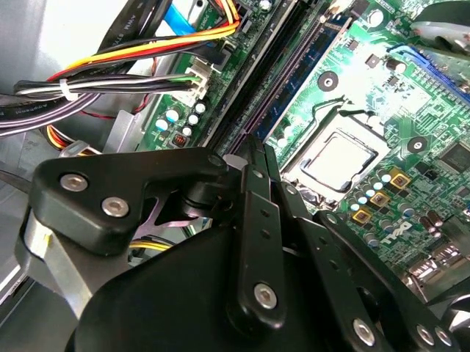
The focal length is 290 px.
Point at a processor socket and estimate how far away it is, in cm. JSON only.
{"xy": [343, 149], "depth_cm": 18.8}
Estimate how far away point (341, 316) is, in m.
0.067
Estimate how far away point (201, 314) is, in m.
0.061
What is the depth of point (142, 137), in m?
0.207
